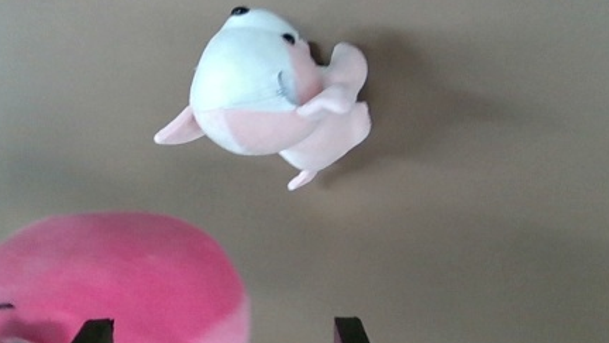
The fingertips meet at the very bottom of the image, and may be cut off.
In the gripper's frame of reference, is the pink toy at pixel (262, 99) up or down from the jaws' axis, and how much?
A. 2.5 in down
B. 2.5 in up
B
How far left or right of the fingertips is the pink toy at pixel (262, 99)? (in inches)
0.6 in to the right
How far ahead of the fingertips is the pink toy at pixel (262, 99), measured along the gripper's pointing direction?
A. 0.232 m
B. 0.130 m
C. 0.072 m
A
